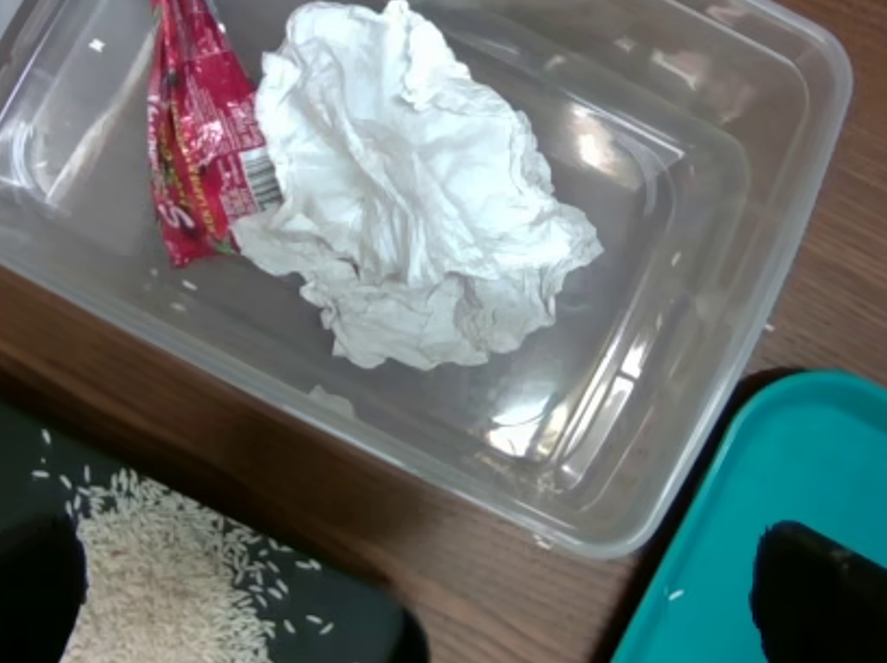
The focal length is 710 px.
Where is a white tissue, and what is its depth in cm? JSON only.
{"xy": [426, 232], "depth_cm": 28.8}
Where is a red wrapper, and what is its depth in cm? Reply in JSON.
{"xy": [209, 159], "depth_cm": 29.7}
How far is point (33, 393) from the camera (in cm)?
31.6
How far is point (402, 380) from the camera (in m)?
0.314
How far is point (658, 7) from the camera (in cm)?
26.1
